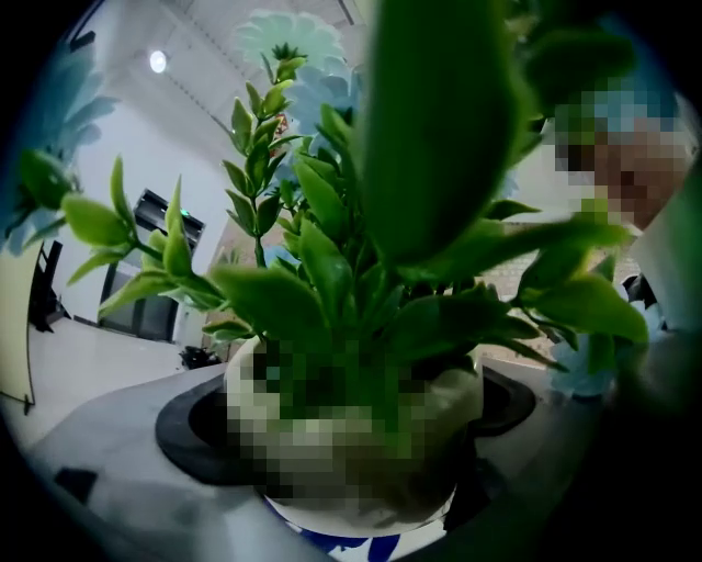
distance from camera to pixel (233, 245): 332.8 centimeters
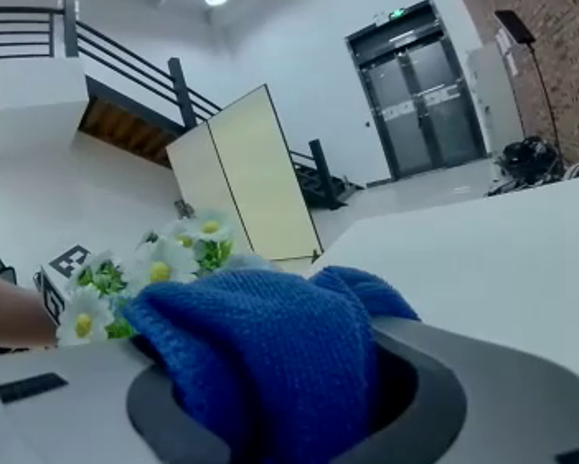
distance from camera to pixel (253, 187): 262.7 centimeters
